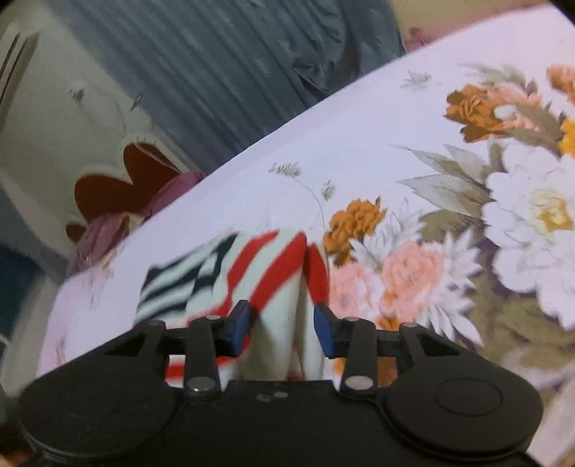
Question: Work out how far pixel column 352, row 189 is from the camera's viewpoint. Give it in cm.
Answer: It's 24.0 centimeters away.

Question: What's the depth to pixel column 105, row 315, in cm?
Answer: I'd say 40.9 centimeters.

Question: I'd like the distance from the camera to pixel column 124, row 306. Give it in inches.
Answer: Looks like 14.9 inches.

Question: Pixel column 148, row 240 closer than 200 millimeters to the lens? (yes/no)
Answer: no

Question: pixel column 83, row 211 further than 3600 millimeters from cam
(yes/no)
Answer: no

